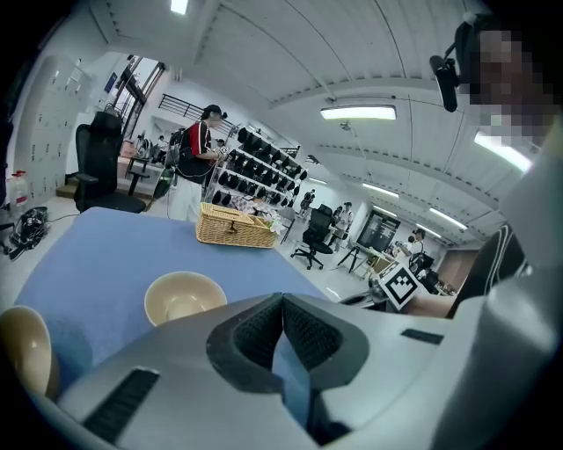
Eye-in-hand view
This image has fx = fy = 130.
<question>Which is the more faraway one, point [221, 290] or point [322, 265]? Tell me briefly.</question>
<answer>Point [322, 265] is further.</answer>
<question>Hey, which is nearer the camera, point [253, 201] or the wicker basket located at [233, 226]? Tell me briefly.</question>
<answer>The wicker basket located at [233, 226] is nearer the lens.</answer>
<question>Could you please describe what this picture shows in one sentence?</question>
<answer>A wide-angle view past a gripper's dark jaws shows a blue tabletop with two cream bowls and a wicker basket, in a bright white room where several people are around shelves, chairs and equipment.</answer>
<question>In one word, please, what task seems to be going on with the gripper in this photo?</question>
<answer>Manipulation</answer>
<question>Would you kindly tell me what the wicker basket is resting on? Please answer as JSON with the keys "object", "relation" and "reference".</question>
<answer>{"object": "wicker basket", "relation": "on", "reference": "blue tabletop"}</answer>
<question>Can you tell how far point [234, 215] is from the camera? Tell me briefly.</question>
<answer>That's 44.7 cm.</answer>
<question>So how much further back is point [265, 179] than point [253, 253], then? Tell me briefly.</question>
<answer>By about 231.8 cm.</answer>
